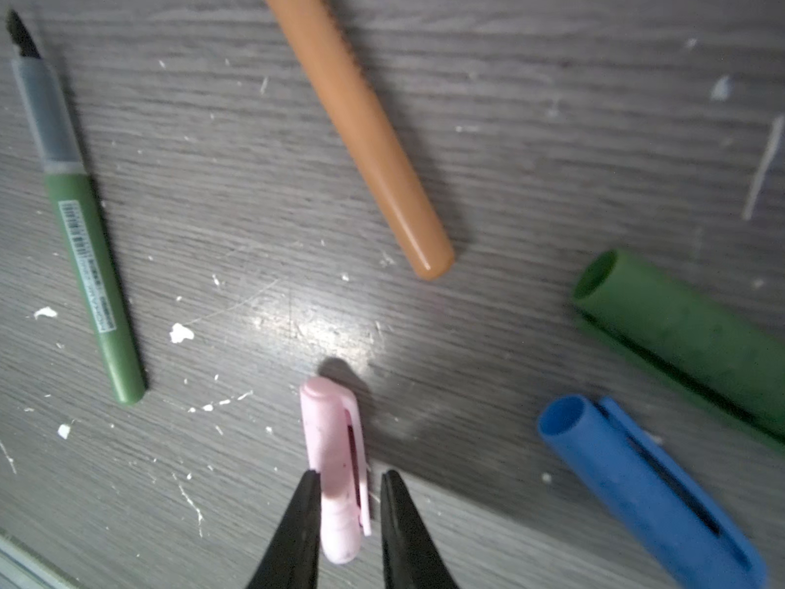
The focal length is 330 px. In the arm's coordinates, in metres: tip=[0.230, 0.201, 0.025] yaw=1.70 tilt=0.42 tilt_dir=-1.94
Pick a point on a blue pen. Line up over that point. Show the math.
Blue pen: pixel (650, 494)
Going straight down, the gripper lands at: (357, 468)
Gap right in the image: about 0.069 m
Gap up in the image: about 0.016 m (as if seen from straight overhead; perspective puts the point's pixel below the landing spot)
Image right, in the arm's axes = (cos(yaw), sin(yaw)) = (cos(1.70), sin(1.70)) = (-0.129, 0.992)
Image up, in the arm's axes = (-sin(yaw), cos(yaw)) = (-0.992, -0.129)
Move = gap right * image right + gap up * image up = 0.069 * (-0.129, 0.992) + 0.016 * (-0.992, -0.129) = (-0.025, 0.066) m
Target = tip + move = (0.230, 0.201) + (-0.025, 0.066) = (0.205, 0.267) m
Length of the move = sqrt((-0.025)^2 + 0.066^2) = 0.071 m
Lined up already (within 0.02 m)? 0.071 >= 0.02, so no
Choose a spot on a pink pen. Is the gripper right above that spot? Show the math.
Pink pen: pixel (329, 403)
Going straight down, the gripper lands at: (357, 468)
Gap right in the image: about -0.008 m
Gap up in the image: about 0.020 m
Image right, in the arm's axes = (cos(yaw), sin(yaw)) = (cos(1.70), sin(1.70)) = (-0.129, 0.992)
Image up, in the arm's axes = (-sin(yaw), cos(yaw)) = (-0.992, -0.129)
Move = gap right * image right + gap up * image up = -0.008 * (-0.129, 0.992) + 0.020 * (-0.992, -0.129) = (-0.019, -0.011) m
Target = tip + move = (0.230, 0.201) + (-0.019, -0.011) = (0.211, 0.190) m
Length of the move = sqrt((-0.019)^2 + (-0.011)^2) = 0.022 m
Lined up (within 0.02 m)? 0.022 >= 0.02, so no
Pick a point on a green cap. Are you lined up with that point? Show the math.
Green cap: pixel (735, 371)
Going straight down, the gripper lands at: (357, 468)
Gap right in the image: about 0.075 m
Gap up in the image: about 0.045 m
Image right, in the arm's axes = (cos(yaw), sin(yaw)) = (cos(1.70), sin(1.70)) = (-0.129, 0.992)
Image up, in the arm's axes = (-sin(yaw), cos(yaw)) = (-0.992, -0.129)
Move = gap right * image right + gap up * image up = 0.075 * (-0.129, 0.992) + 0.045 * (-0.992, -0.129) = (-0.054, 0.069) m
Target = tip + move = (0.230, 0.201) + (-0.054, 0.069) = (0.176, 0.270) m
Length of the move = sqrt((-0.054)^2 + 0.069^2) = 0.088 m
Lined up (within 0.02 m)? 0.088 >= 0.02, so no
